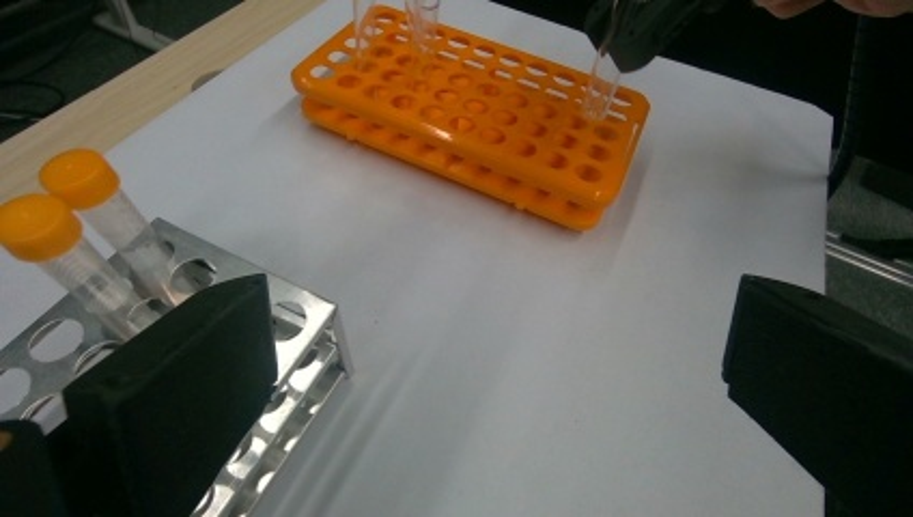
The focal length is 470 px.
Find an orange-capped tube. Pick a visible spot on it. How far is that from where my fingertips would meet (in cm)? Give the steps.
Where the fingertips would meet: pixel (496, 289), depth ≈ 11.4 cm
Orange-capped tube: pixel (80, 177), depth ≈ 16.1 cm
Ahead = object depth − fingertip depth = 16.1 − 11.4 = 4.7 cm
Right of the fingertips ≈ -14.1 cm
Down from the fingertips ≈ -3.6 cm
Distance = √(ahead² + right² + down²) = √(4.7² + (-14.1)² + (-3.6)²) = 15.3 cm
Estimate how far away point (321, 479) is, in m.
0.228
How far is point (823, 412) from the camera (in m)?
0.069
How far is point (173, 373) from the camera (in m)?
0.061
